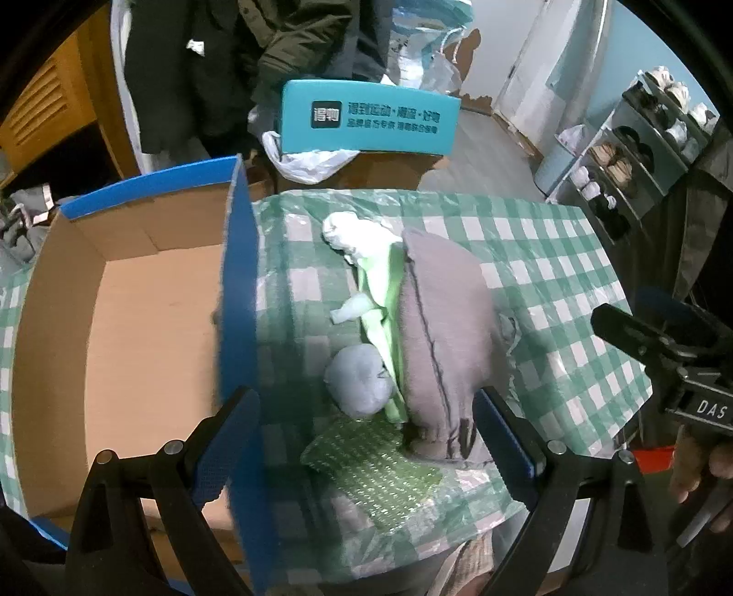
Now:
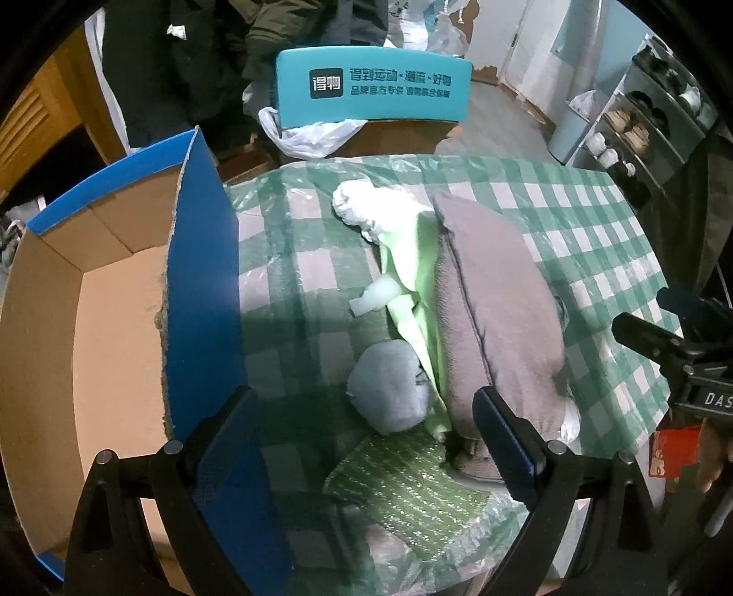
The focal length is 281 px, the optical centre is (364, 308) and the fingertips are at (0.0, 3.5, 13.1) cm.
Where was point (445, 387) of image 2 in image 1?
[403, 383]
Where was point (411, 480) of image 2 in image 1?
[373, 458]
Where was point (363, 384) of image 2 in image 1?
[338, 378]
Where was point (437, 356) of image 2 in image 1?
[398, 358]
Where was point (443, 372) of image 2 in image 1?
[402, 371]
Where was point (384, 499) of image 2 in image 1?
[350, 472]
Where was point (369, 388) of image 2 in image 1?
[341, 381]
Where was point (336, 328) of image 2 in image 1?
[319, 332]
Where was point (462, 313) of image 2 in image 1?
[417, 324]
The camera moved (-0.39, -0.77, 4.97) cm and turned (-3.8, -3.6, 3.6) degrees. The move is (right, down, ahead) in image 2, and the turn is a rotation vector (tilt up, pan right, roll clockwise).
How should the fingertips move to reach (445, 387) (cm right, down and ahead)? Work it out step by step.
Match in image 1: (403, 383)
Lens distortion: too large to triangulate
Estimated depth ≈ 16.6 cm
Right of the camera ≈ 5.1 cm
Down from the camera ≈ 4.9 cm
From the fingertips = (right, down, depth) - fingertips = (5.1, 4.9, 16.6) - (0.0, 3.5, 13.1) = (5.1, 1.4, 3.5) cm
Between the fingers? no
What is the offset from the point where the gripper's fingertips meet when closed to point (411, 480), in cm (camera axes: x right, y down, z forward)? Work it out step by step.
Match in image 1: (373, 458)
Lens distortion: too large to triangulate
Estimated depth ≈ 15.5 cm
Right of the camera ≈ 3.0 cm
Down from the camera ≈ 11.0 cm
From the fingertips = (right, down, depth) - fingertips = (3.0, 11.0, 15.5) - (0.0, 3.5, 13.1) = (3.0, 7.5, 2.4) cm
Between the fingers? no
